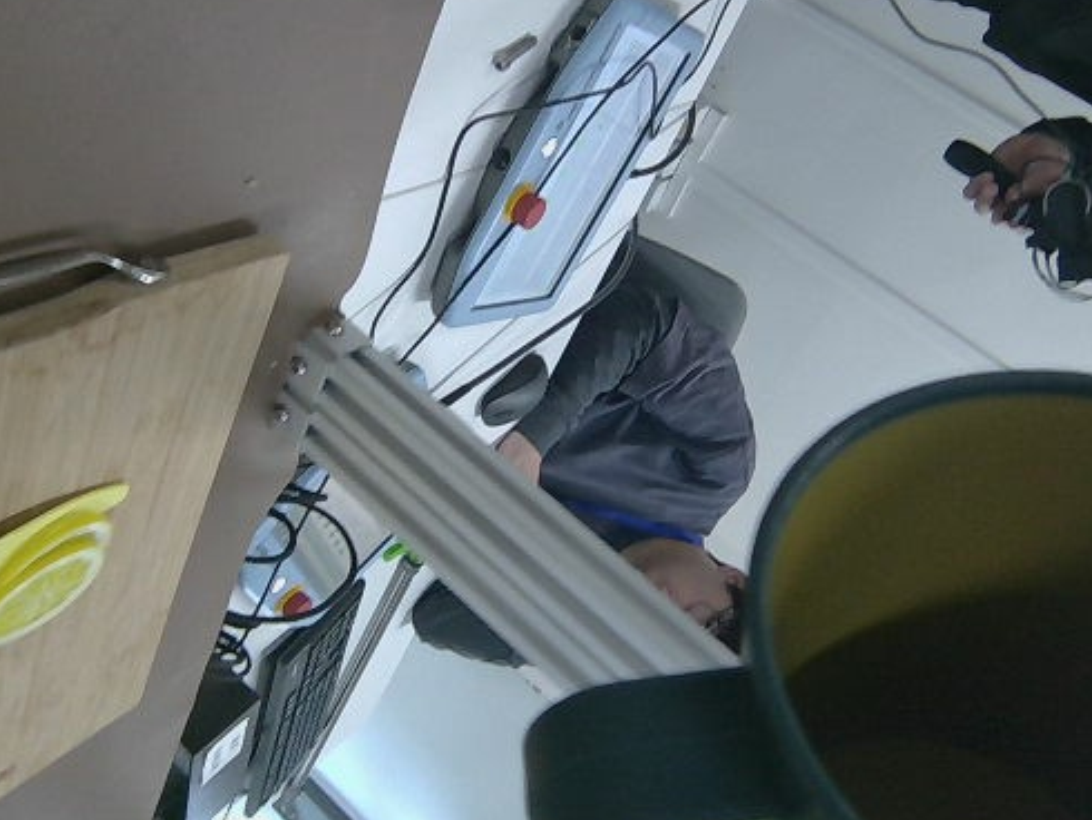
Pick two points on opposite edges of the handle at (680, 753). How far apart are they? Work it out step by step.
Physical span ~ 2.9 cm
Endpoints: (529, 795), (770, 729)
Span in the image = sqrt((770 - 529)**2 + (795 - 729)**2) = 250 px
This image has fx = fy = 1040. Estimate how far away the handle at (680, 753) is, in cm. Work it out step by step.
Distance from the camera = focal length * physical span / span in the image = 1040 * 2.9 / 250 = 12.1 cm
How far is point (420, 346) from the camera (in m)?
0.898
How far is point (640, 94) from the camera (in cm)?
89.6
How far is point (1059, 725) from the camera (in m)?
0.164
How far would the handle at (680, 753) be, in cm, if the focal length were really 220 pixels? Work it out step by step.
Distance from the camera = focal length * physical span / span in the image = 220 * 2.9 / 250 = 2.6 cm
